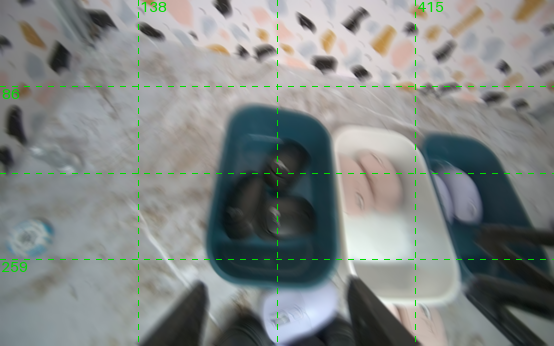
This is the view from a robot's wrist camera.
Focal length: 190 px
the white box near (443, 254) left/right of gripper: right
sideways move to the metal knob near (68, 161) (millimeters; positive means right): -293
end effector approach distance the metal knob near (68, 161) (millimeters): 196
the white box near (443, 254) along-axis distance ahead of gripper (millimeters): 139
